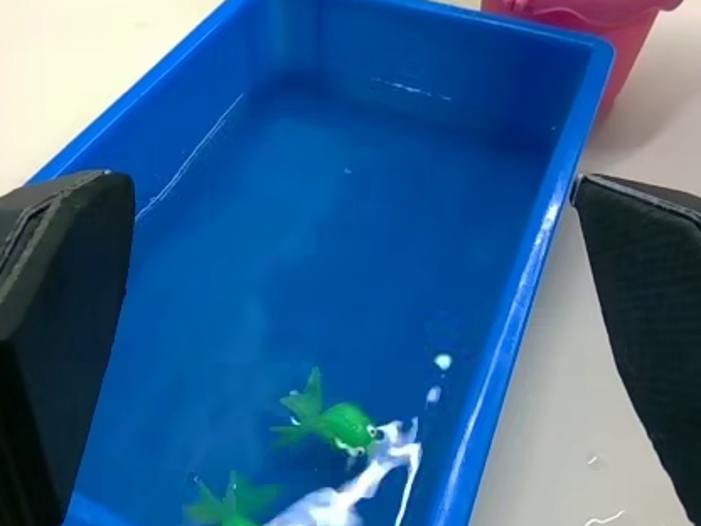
* **distance camera to the surface at (159, 214):** 32.2 centimetres.
* **the surface at (155, 81) depth estimate:** 29.4 centimetres.
* **depth excess of the surface at (221, 339) over the surface at (385, 491):** 4.2 centimetres.
* **farther from lens, the surface at (440, 400) or the surface at (208, 115):** The surface at (208, 115).
* **the surface at (385, 491) to the surface at (159, 214) straight line:** 17.3 centimetres.
* **range to the surface at (513, 270):** 22.7 centimetres.
* **3D distance between the surface at (208, 115) and the surface at (513, 270):** 19.5 centimetres.
* **spatial distance the surface at (440, 400) to the surface at (155, 81):** 18.6 centimetres.
